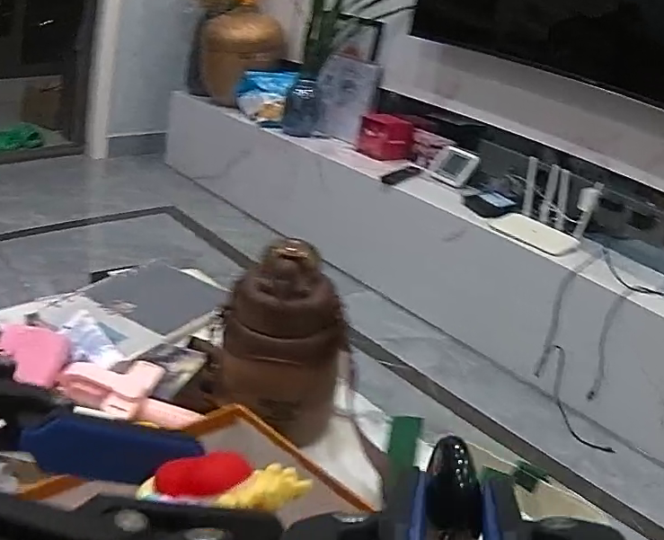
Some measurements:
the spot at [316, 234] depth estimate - 6.6 ft
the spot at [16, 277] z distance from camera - 5.6 ft
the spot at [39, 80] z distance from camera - 10.6 ft
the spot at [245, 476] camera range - 0.6 ft
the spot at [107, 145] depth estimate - 8.9 ft
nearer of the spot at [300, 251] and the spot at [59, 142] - the spot at [300, 251]
